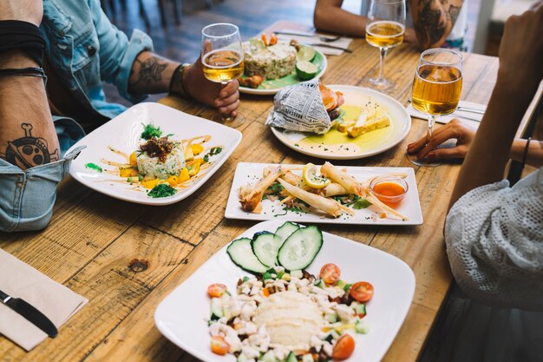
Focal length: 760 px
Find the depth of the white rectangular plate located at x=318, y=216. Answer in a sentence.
The distance between the camera and the white rectangular plate located at x=318, y=216 comes out to 1.18 meters.
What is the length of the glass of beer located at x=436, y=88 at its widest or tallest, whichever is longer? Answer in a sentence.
Tip to tip, the glass of beer located at x=436, y=88 measures about 0.19 meters.
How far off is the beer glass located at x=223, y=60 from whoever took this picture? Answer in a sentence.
The distance between the camera and the beer glass located at x=223, y=60 comes out to 1.39 meters.
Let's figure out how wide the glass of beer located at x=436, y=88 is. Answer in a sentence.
From the image, the width of the glass of beer located at x=436, y=88 is estimated at 0.08 meters.
